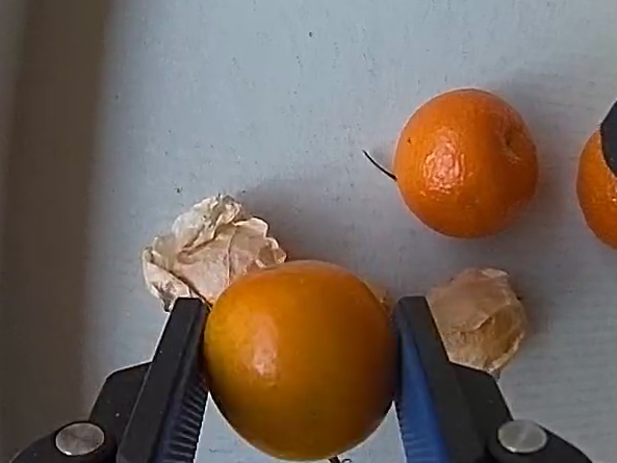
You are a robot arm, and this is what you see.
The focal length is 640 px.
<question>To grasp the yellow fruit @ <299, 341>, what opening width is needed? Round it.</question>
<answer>3cm</answer>
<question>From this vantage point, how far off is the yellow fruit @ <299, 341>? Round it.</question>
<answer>9cm</answer>
